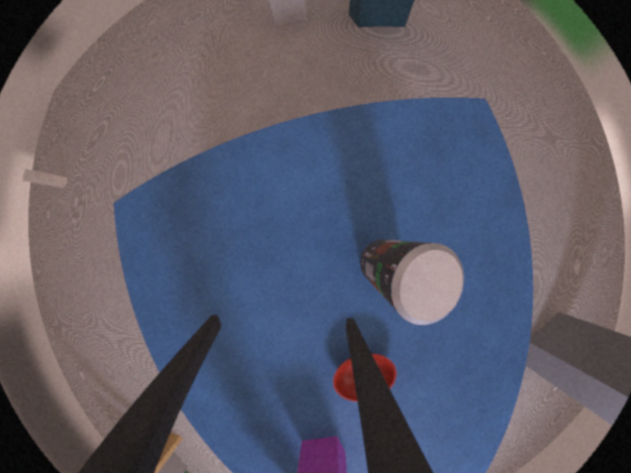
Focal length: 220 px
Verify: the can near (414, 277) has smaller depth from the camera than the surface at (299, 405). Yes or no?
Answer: yes
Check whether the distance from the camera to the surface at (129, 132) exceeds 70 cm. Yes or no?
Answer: yes
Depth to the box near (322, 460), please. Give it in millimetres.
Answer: I'd estimate 202 mm.
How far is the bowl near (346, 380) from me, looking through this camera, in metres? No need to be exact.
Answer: Depth: 0.25 m.
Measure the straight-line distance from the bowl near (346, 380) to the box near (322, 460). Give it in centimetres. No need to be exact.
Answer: They're about 15 cm apart.
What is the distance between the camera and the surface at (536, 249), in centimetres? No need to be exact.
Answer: Estimated at 86 cm.
